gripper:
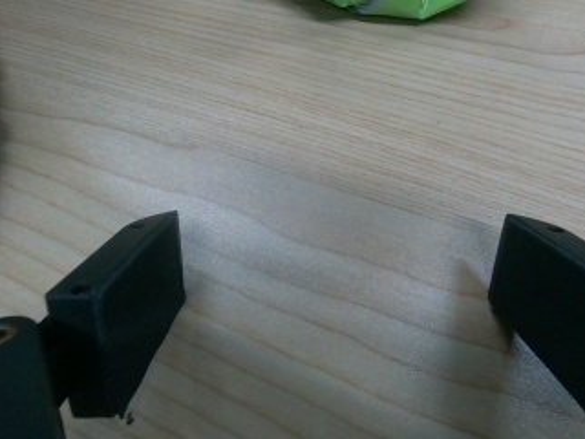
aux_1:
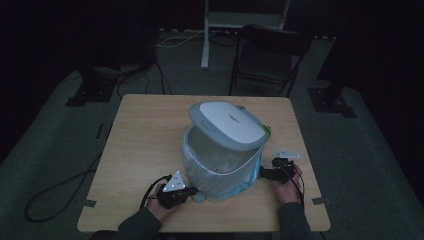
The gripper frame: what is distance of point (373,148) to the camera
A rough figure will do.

approximately 5 inches

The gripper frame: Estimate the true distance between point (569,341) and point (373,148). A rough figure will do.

approximately 3 inches

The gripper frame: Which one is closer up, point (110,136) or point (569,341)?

point (569,341)

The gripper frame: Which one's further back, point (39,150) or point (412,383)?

point (39,150)

